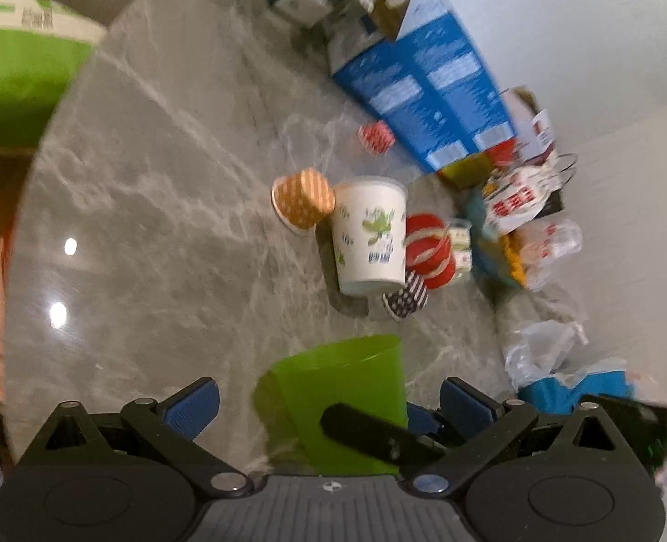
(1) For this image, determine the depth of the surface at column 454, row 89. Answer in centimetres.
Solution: The depth is 47.0 cm.
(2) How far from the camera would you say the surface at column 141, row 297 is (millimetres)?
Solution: Its depth is about 151 mm.
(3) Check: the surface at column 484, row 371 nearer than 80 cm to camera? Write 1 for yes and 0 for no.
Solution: 1
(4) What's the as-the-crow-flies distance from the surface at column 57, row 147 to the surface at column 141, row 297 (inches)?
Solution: About 3.9 in, straight-line.
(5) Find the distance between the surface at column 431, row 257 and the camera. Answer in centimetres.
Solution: About 32.5 cm.
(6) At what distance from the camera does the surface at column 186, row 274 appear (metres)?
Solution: Maybe 0.178 m.
